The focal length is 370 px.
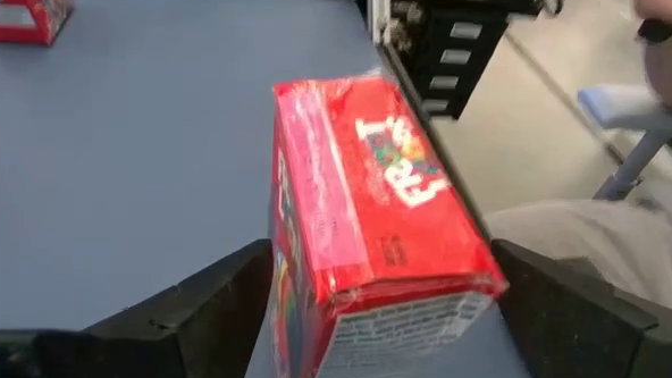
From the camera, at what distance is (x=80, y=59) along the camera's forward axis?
288 mm

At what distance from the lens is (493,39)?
1.728ft

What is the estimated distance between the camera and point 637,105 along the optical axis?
0.566m

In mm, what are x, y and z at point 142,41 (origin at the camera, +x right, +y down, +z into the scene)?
(-164, -126, 317)

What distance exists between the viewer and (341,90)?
104mm

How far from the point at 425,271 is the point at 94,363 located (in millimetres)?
55

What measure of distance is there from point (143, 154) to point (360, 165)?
20.0 centimetres

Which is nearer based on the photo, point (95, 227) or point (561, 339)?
point (561, 339)

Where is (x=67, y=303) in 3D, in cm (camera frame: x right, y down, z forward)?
(-12.6, 5.4, 17.5)

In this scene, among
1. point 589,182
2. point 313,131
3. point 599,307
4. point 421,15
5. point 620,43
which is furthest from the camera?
point 620,43

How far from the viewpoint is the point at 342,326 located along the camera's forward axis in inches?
2.91

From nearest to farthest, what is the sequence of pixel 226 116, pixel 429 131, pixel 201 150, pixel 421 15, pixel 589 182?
pixel 201 150
pixel 226 116
pixel 429 131
pixel 421 15
pixel 589 182

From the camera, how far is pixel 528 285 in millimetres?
84

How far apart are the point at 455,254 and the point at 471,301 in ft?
0.038

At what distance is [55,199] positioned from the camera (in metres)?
0.209

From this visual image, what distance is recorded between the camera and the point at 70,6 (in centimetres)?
32.6

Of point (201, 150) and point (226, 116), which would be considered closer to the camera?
point (201, 150)

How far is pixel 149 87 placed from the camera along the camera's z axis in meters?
0.281

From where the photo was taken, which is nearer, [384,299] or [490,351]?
[384,299]

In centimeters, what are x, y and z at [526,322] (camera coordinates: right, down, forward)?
(4.6, 3.2, 8.6)

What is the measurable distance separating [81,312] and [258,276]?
5.24 inches

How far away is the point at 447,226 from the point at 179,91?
0.862ft

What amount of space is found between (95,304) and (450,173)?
0.762 feet
